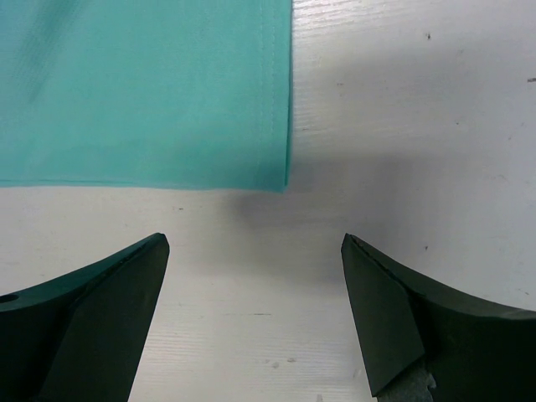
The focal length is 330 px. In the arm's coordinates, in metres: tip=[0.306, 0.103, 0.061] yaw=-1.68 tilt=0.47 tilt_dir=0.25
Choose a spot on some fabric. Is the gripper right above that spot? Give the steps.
Fabric: at (164, 94)
Going straight down, the gripper lands at: (273, 197)
Error right in the picture ≈ -0.060 m
Error up in the picture ≈ 0.057 m
Picture right, in the arm's axes = (cos(yaw), sin(yaw)) = (cos(-1.68), sin(-1.68)) = (-0.109, -0.994)
Picture up, in the arm's axes = (-sin(yaw), cos(yaw)) = (0.994, -0.109)
Move = error right × picture right + error up × picture up = -0.060 × (-0.109, -0.994) + 0.057 × (0.994, -0.109) = (0.063, 0.053) m
Goal = tip + move = (0.306, 0.103) + (0.063, 0.053) = (0.369, 0.156) m
Distance to move = √(0.063² + 0.053²) = 0.082 m
Lined up (within 0.02 m)? 0.082 ≥ 0.02, so no
